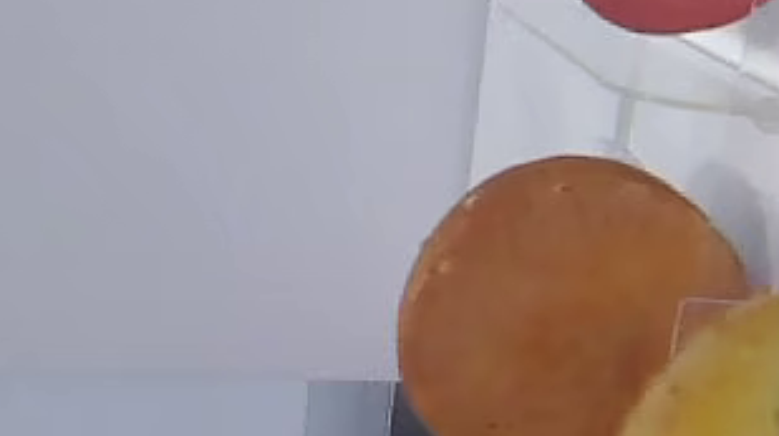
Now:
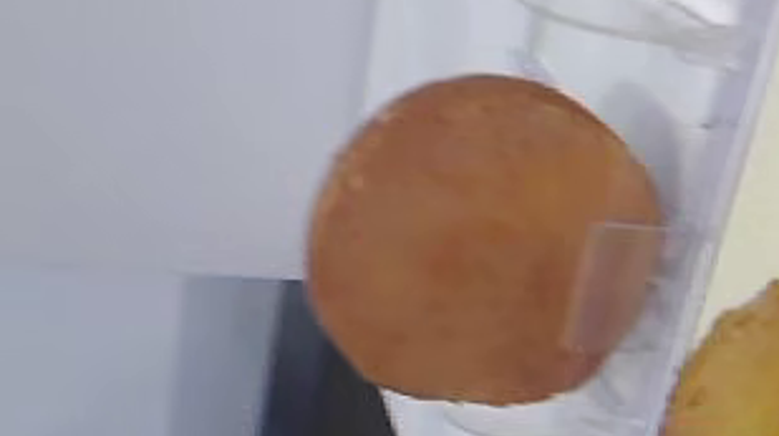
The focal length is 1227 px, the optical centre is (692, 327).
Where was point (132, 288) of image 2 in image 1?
[256, 396]
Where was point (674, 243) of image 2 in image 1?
hidden
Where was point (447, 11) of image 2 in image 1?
[540, 107]
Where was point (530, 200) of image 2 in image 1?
[616, 277]
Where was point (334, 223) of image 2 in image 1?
[424, 308]
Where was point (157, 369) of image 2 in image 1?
out of view
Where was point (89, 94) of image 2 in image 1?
[209, 208]
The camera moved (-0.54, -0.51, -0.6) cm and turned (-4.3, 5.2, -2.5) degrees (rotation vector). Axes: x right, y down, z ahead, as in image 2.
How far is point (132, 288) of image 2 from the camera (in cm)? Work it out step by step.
In image 1: (256, 396)
Lens distortion: small
With the camera's turn undone = (256, 396) rotated by (4.3, -5.2, 2.5) degrees = (126, 282)
Parallax in x = 126 - 132 = -6 px, too small to triangulate
Estimated depth ≈ 126.0 cm
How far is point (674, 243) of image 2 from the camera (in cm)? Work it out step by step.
In image 1: hidden, so can't triangulate
Estimated depth ≈ 34.5 cm
